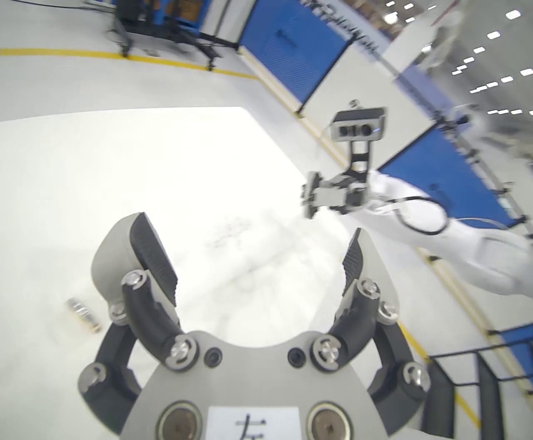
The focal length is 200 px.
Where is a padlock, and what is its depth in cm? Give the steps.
Pixel: (82, 315)
Endpoints: (69, 299), (100, 331)
Size in pixels = sqrt((100 - 69)^2 + (331 - 299)^2) = 45 px
True size: about 5.2 cm
Depth = focal length * true size / size in pixels = 200 * 5.2 / 45 = 23.1 cm
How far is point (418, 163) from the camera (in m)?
2.308
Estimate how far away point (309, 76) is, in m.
2.629
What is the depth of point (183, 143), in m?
0.445
